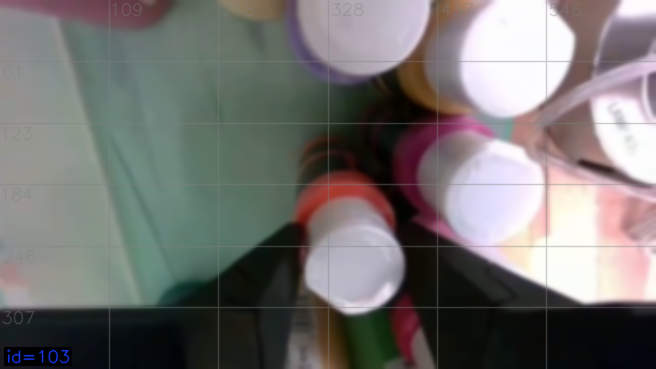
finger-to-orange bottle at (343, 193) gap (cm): 2
